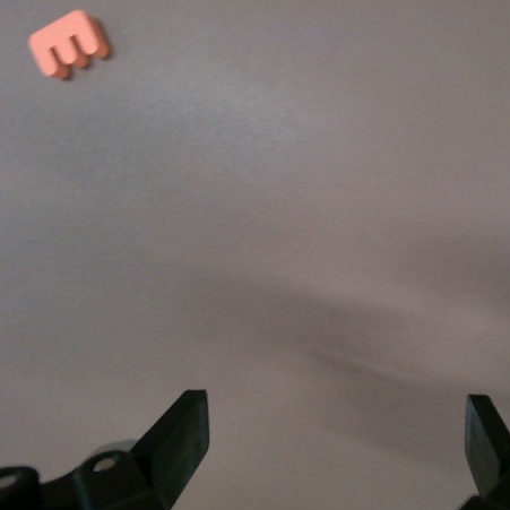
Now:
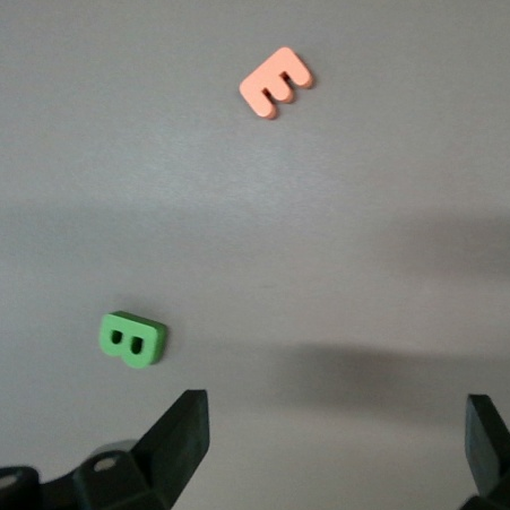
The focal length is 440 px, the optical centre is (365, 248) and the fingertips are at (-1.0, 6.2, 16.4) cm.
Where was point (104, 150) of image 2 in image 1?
out of view
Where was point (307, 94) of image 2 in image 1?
[100, 62]
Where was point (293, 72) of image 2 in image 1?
[84, 38]
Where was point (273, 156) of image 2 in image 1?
[59, 118]
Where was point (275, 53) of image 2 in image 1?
[68, 14]
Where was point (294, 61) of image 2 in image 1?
[86, 27]
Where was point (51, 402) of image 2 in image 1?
out of view
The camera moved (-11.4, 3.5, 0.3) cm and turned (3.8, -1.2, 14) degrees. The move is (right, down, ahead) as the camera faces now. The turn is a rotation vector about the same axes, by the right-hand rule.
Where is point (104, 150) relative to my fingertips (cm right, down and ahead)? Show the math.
Match in image 1: out of view, so can't triangulate
Depth by eye ~ 22.8 cm
Right of the camera ~ -13.7 cm
Down from the camera ~ -5.1 cm
Offset = (right, down, depth) - fingertips = (-13.7, -5.1, 22.8) - (-1.0, 6.2, 16.4) = (-12.7, -11.3, 6.4) cm
If I closed now, would that point be between the fingertips? no
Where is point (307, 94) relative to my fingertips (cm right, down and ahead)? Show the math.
Match in image 1: (100, 62)
Lens distortion: small
With the camera's turn undone = (100, 62) rotated by (-3.8, 1.2, -14) degrees = (85, 163)
Parallax in x = 85 - 307 = -222 px
Pixels from centre = 85 - 365 = -280 px
Depth = (focal length * move right - pixels from centre * move ahead) / parallax = (440 * (-11.4) - (-280) * 0.3) / (-222) = (-5016 - (-84)) / (-222) = -4932 / (-222) = 22.2 cm
Right of the camera = (x - centre x) * depth / focal length = (307 - 365) * 22.2 / 440 = -2.9 cm
Down from the camera = (y - centre y) * depth / focal length = (94 - 248) * 22.2 / 440 = -7.8 cm
Offset = (right, down, depth) - fingertips = (-2.9, -7.8, 22.2) - (-1.0, 6.2, 16.4) = (-1.9, -14.0, 5.8) cm
If I closed now, would that point be between the fingertips? no
